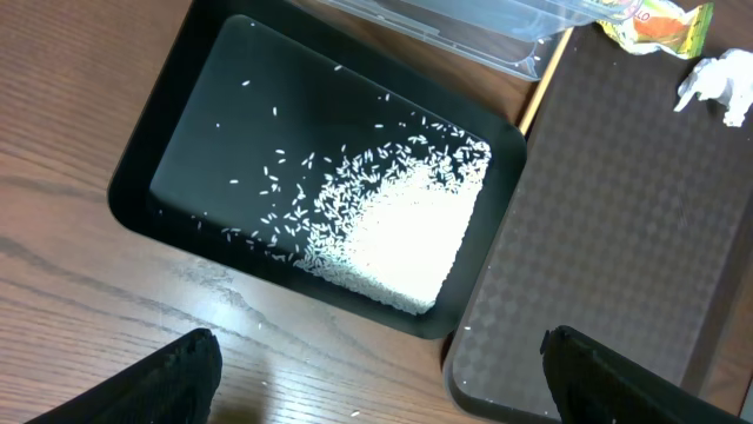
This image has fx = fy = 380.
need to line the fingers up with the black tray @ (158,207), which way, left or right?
left
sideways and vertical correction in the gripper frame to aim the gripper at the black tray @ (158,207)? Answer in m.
0.170 to the left, then 0.053 down
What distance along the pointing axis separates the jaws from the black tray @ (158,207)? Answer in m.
0.193
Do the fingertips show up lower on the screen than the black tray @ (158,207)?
yes
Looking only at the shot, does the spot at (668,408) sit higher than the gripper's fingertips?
no
